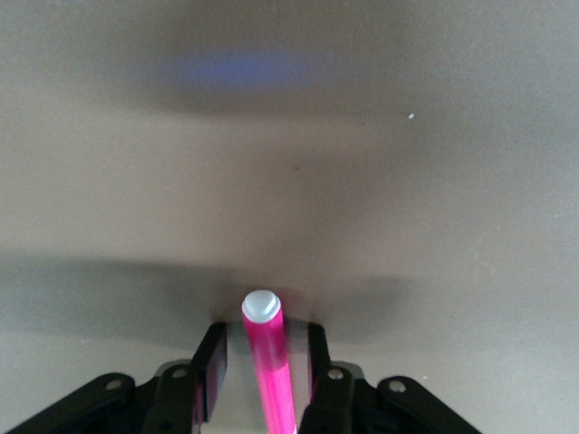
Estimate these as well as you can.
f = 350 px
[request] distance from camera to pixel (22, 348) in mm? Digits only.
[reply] 163
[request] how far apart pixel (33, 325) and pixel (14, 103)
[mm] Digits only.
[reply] 102
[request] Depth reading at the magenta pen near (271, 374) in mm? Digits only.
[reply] 149
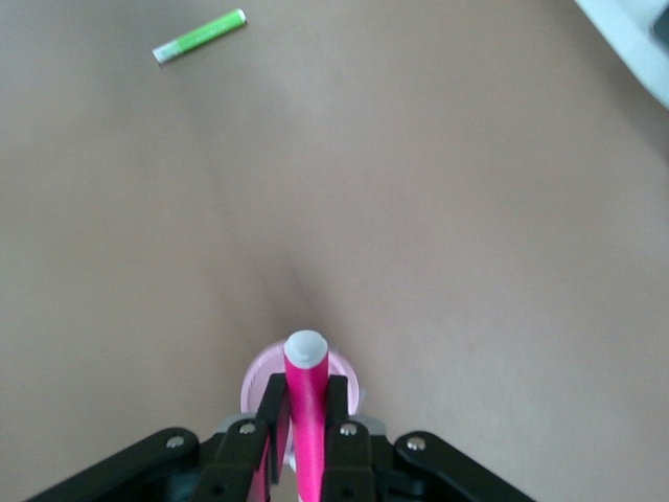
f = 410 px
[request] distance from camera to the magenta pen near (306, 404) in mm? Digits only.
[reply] 145
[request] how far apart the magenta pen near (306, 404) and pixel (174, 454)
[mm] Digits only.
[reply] 51
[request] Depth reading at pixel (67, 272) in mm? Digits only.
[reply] 473
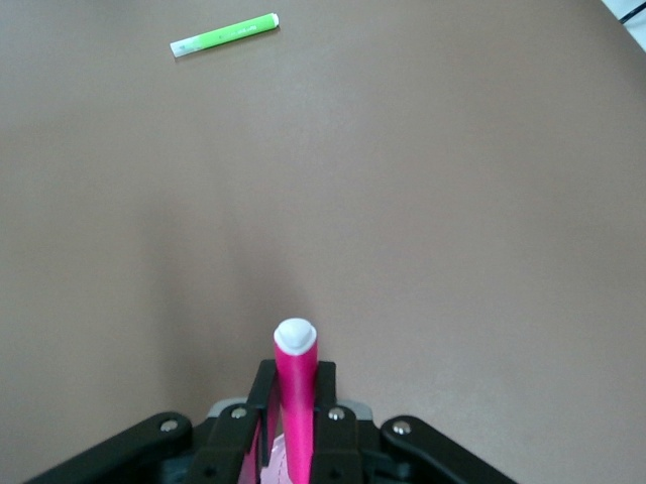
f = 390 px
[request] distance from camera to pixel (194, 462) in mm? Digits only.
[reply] 91
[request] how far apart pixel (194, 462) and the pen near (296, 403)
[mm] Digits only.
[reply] 58
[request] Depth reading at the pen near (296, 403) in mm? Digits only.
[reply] 145
